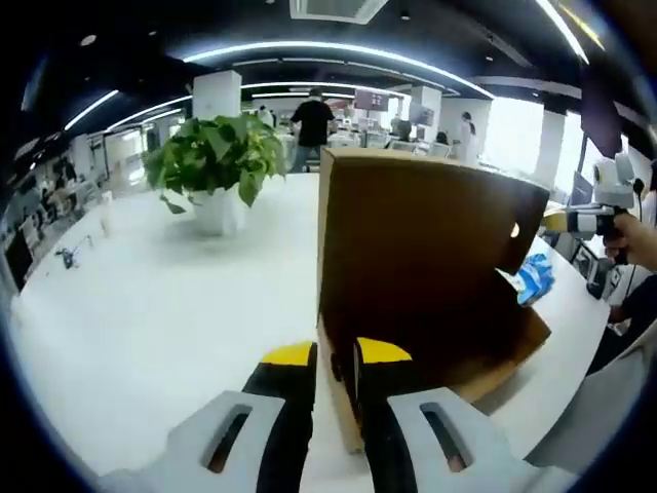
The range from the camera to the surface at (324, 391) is 21 centimetres.
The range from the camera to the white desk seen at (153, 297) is 30 centimetres.
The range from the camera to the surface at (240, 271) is 39 centimetres.
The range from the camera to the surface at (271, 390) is 6 centimetres.
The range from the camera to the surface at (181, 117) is 381 centimetres.
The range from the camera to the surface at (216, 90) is 354 centimetres.
